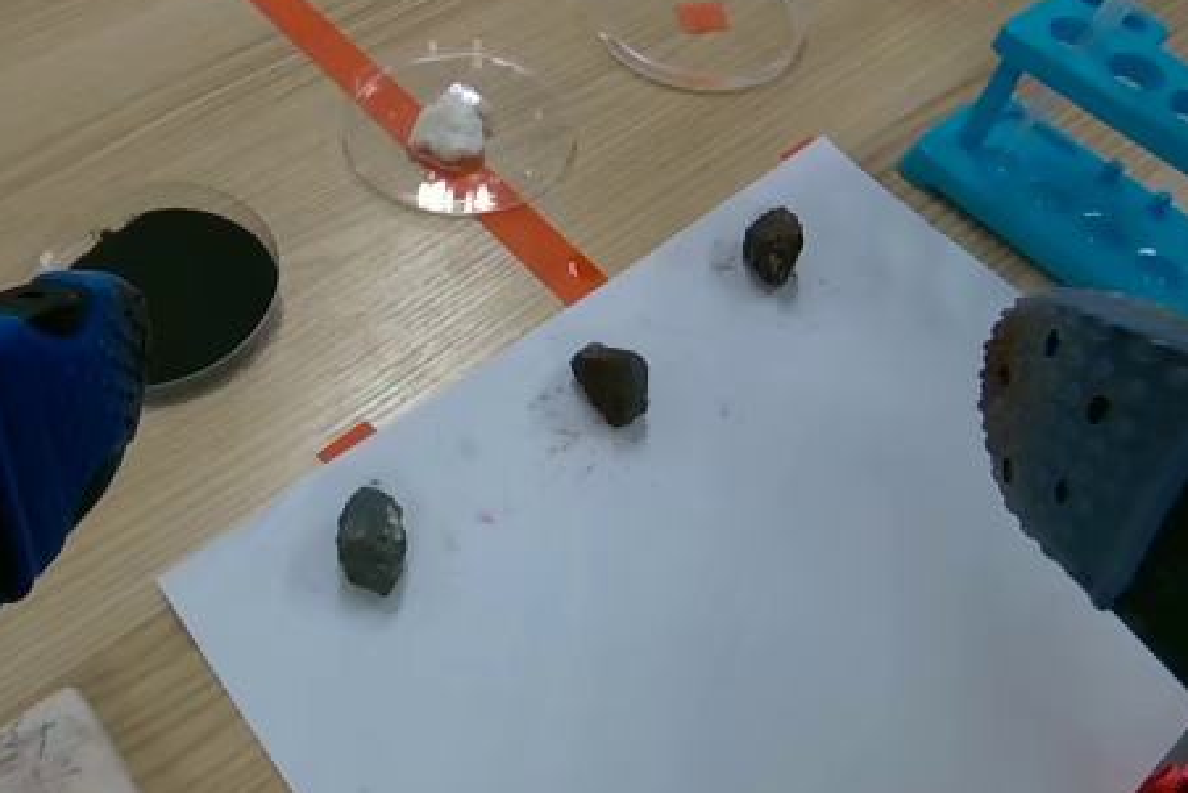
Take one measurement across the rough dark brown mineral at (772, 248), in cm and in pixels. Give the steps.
True span ≈ 2.4 cm
Endpoints: (750, 271), (799, 222)
Span in the image = √((799 − 750)² + (271 − 222)²) = 69 px
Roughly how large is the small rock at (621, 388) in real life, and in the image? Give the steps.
True span ≈ 2.7 cm
Endpoints: (593, 345), (640, 415)
Span in the image = √((640 − 593)² + (415 − 345)²) = 84 px
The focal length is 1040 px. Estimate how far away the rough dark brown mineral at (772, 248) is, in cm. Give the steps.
Depth = focal length × true span ÷ span in the image = 1040 × 2.4 ÷ 69 = 36.2 cm
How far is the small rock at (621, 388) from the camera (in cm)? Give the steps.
Depth = focal length × true span ÷ span in the image = 1040 × 2.7 ÷ 84 = 33.4 cm
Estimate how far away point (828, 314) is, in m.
0.36
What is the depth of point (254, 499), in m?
0.32
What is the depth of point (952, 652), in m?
0.29
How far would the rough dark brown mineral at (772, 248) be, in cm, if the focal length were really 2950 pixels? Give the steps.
Depth = focal length × true span ÷ span in the image = 2950 × 2.4 ÷ 69 = 102.6 cm
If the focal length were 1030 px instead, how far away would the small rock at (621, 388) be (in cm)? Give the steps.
Depth = focal length × true span ÷ span in the image = 1030 × 2.7 ÷ 84 = 33.1 cm
